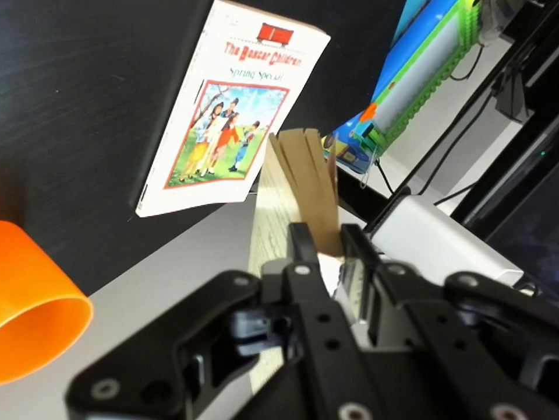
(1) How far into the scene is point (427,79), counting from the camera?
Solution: It's roughly 790 mm from the lens.
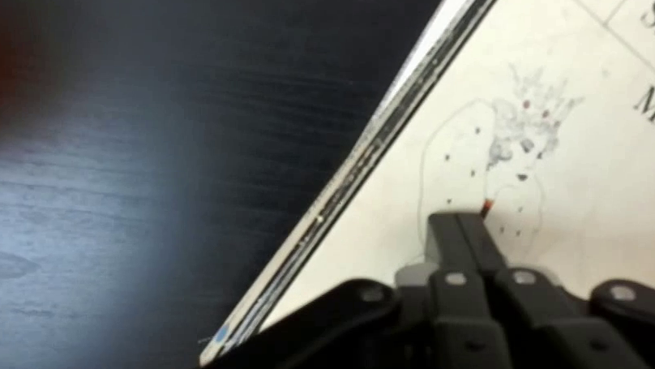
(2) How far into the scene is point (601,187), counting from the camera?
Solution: It's roughly 191 mm from the lens.
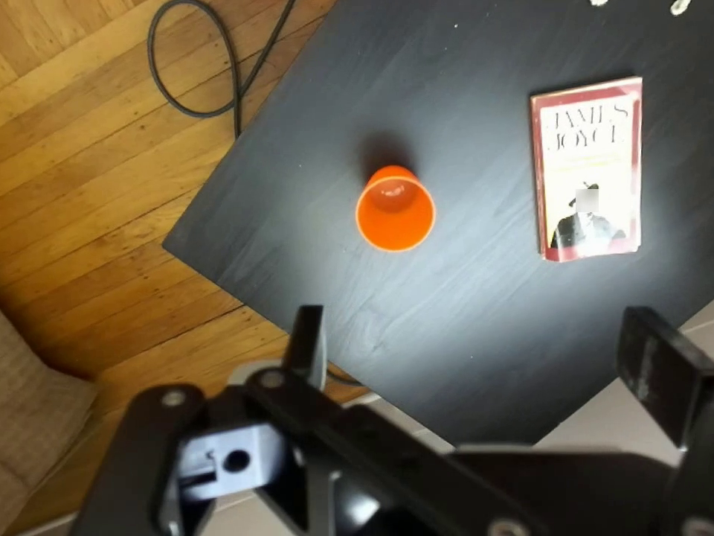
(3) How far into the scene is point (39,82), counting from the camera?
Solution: It's roughly 1104 mm from the lens.
